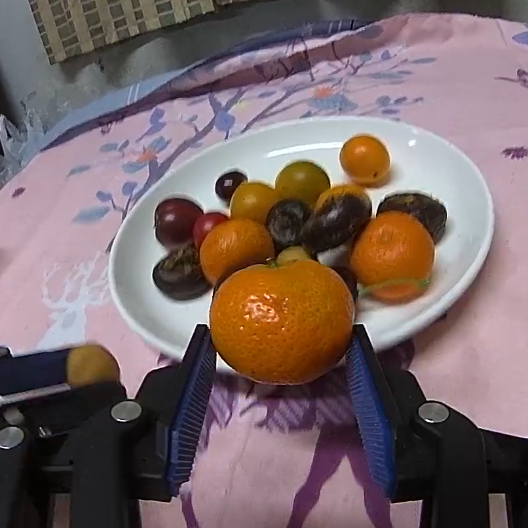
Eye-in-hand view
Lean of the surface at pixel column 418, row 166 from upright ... 59°
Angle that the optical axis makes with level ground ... 42°
